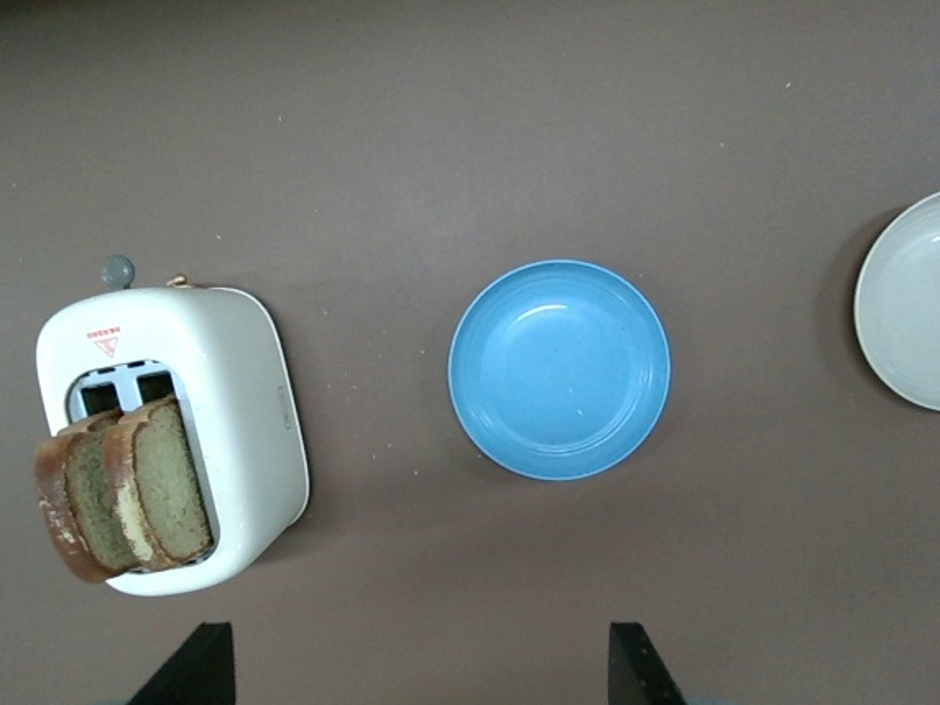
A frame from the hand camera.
(1) The toaster seen at column 124, row 347 never gets reached by a sideways scan starting at the image centre if the scan goes which way, left or right? Return JSON.
Solution: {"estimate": "right"}
(2) Suppose the planner flips the frame vertically. Which side, left or right, holds the toaster seen at column 124, row 347? Return JSON.
Solution: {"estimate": "left"}
